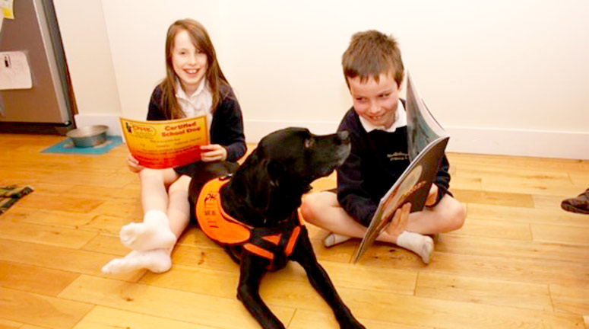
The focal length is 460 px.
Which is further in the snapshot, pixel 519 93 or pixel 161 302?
pixel 519 93

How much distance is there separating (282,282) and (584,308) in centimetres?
74

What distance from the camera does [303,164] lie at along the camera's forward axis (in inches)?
44.6

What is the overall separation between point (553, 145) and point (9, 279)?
211 cm

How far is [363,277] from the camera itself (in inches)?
50.0

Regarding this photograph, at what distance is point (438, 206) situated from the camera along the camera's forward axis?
1.36 meters

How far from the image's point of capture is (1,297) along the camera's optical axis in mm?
1259

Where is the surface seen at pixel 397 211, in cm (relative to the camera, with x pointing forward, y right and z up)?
(115, 26, -12)

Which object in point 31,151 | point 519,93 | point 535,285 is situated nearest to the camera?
point 535,285

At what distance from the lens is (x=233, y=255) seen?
1.34 m

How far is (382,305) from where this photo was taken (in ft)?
3.79

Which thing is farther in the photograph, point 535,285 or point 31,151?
point 31,151

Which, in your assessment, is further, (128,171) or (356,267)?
(128,171)

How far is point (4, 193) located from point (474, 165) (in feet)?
6.39

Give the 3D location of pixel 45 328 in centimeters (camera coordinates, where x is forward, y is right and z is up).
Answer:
(113, -61, -40)

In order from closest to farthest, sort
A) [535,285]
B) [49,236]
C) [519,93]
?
[535,285] < [49,236] < [519,93]

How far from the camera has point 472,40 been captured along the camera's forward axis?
6.47 ft

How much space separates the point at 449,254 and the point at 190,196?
83 centimetres

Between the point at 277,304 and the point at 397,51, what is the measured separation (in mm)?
745

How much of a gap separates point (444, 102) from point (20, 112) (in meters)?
2.36

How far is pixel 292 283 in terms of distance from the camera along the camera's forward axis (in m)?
1.26

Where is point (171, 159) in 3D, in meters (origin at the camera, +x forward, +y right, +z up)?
(1.50, -0.40, 0.02)

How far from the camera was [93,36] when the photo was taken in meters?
2.46
